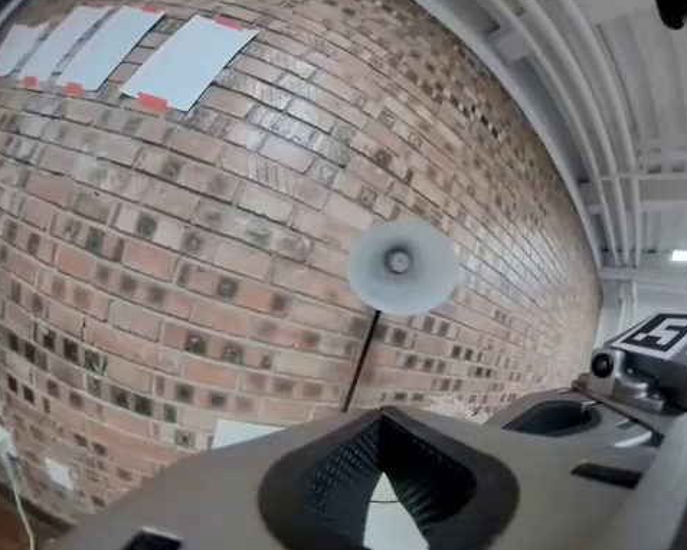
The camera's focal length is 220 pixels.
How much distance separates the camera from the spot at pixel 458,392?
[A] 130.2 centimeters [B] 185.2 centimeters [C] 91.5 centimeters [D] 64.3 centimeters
[D] 64.3 centimeters
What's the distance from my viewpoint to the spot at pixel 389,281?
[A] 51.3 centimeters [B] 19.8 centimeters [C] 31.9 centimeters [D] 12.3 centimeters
[C] 31.9 centimeters
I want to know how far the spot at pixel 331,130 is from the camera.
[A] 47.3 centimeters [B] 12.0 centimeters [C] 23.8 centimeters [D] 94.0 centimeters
[A] 47.3 centimeters
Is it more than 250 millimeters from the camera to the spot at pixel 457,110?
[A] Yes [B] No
[A] Yes
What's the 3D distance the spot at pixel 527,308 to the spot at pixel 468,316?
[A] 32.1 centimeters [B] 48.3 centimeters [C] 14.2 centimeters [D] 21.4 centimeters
[B] 48.3 centimeters
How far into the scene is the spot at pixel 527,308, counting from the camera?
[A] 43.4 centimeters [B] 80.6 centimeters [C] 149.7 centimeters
[B] 80.6 centimeters
